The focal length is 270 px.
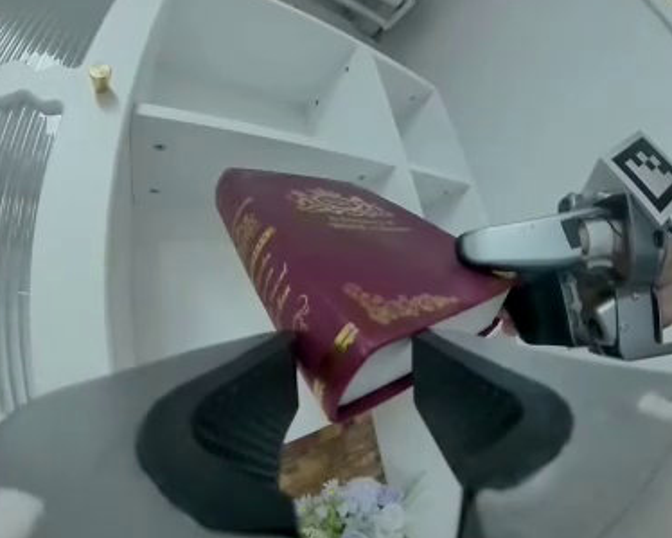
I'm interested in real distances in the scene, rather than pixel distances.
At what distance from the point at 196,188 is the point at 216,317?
0.689ft

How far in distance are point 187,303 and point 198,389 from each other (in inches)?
15.69

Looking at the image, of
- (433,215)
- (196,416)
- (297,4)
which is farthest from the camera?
(297,4)

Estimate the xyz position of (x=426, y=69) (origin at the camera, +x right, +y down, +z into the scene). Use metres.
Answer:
(0.405, -0.862, 0.936)

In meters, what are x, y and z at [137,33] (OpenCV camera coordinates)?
(-0.219, -0.229, 0.179)

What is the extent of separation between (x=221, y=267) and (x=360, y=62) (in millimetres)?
498

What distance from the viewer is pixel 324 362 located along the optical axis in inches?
4.40

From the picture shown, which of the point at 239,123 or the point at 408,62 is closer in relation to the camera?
the point at 239,123

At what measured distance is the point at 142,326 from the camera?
0.372 metres

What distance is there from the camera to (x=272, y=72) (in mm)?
491

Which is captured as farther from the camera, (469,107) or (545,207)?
(469,107)

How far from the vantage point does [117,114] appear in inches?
6.80

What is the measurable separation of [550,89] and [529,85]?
0.079 meters

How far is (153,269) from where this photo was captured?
0.392 meters

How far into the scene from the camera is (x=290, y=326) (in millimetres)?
124

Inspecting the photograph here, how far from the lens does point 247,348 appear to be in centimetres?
10.1

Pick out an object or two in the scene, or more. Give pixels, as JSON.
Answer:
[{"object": "book", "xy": [351, 258]}]

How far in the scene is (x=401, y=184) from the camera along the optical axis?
0.425m
